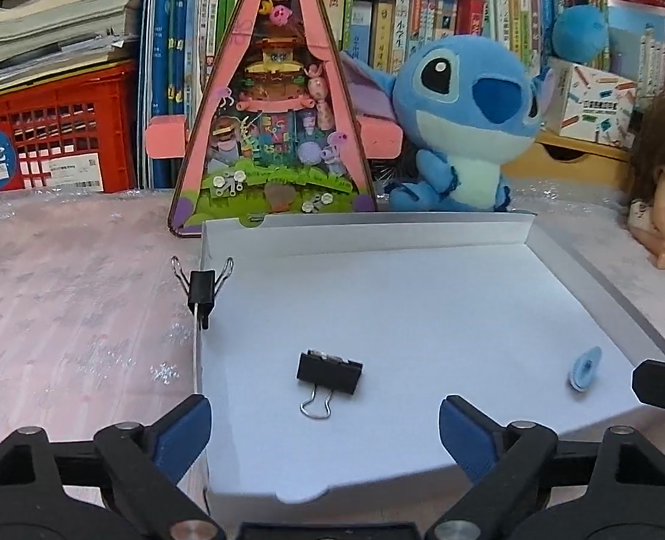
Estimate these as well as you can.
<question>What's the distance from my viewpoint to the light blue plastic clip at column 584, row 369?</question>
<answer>0.260 meters</answer>
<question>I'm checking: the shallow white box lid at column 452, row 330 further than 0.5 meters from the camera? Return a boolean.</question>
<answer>False</answer>
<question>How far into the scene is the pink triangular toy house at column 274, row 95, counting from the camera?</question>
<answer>0.348 meters</answer>
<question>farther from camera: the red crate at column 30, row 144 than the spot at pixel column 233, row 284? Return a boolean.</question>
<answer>True</answer>
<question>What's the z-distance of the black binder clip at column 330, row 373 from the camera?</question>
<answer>0.240 meters</answer>
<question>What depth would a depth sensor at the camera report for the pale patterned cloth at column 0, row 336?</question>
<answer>0.246 meters</answer>
